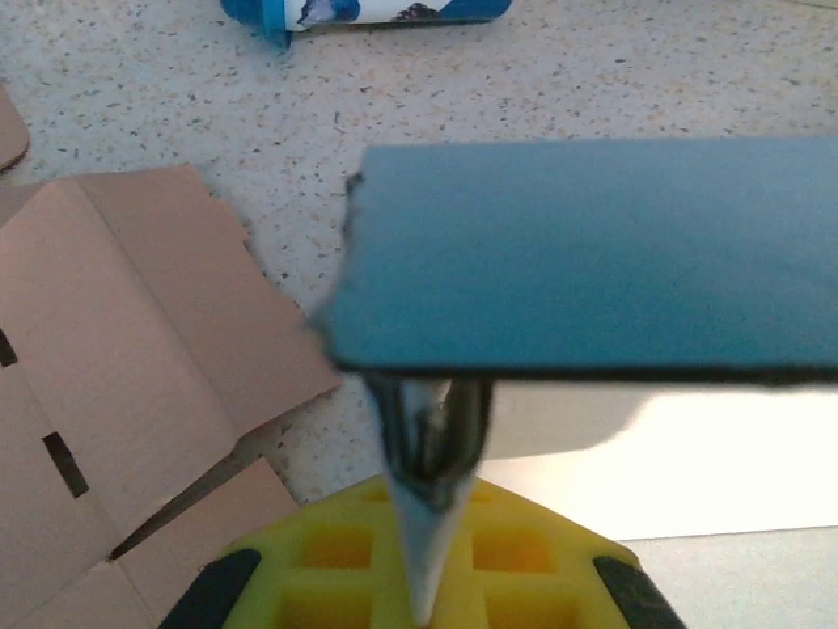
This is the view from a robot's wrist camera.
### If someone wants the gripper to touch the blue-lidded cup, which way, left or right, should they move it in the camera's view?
left

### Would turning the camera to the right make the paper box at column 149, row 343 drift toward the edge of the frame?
yes

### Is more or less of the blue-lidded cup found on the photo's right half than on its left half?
less

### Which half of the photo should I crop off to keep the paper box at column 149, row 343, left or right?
right

